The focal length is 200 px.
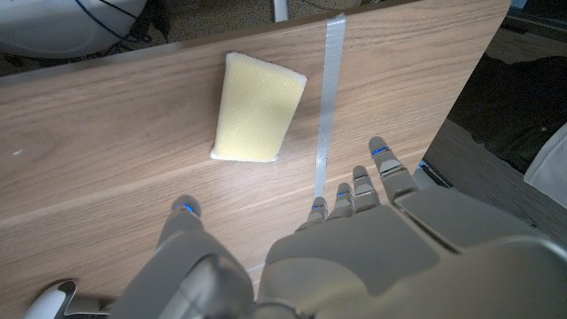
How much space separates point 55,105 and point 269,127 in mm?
174

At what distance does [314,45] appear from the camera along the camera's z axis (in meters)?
0.184

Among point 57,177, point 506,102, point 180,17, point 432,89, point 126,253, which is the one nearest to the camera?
point 57,177

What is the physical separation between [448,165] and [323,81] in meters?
1.862

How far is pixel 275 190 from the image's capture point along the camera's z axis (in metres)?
0.311

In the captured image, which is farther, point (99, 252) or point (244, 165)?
point (99, 252)

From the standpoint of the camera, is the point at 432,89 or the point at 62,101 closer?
the point at 62,101

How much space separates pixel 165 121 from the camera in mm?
188

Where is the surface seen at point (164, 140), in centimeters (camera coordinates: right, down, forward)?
(-12.3, -2.7, 20.1)

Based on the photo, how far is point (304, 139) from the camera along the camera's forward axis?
0.847ft

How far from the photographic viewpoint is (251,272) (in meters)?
0.506

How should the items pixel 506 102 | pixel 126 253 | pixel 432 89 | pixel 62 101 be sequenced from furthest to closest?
pixel 506 102
pixel 126 253
pixel 432 89
pixel 62 101

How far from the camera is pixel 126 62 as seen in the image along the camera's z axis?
0.151m

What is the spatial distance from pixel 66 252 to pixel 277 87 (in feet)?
1.127

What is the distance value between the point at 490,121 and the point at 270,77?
0.820m

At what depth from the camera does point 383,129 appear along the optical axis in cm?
29.3

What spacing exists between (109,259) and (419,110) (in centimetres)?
50.7

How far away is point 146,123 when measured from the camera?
184 millimetres

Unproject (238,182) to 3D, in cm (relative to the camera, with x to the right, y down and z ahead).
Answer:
(-6.4, 1.7, 27.4)

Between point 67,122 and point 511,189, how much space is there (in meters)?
1.922

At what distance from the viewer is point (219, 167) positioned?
245 millimetres

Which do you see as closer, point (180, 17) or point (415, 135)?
point (415, 135)

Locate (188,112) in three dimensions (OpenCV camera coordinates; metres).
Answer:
(-0.093, -0.050, 0.190)
